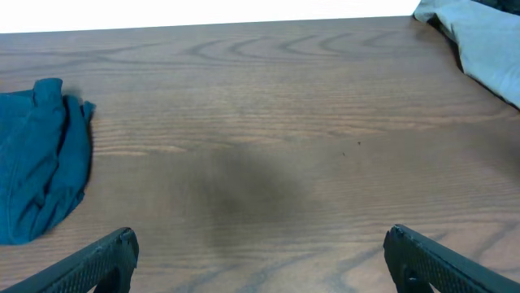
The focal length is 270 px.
I need to center on the navy fabric @ 45,150. Shift left or right? -> Left.
Range to the navy fabric @ 45,150? -> 37.7 centimetres.
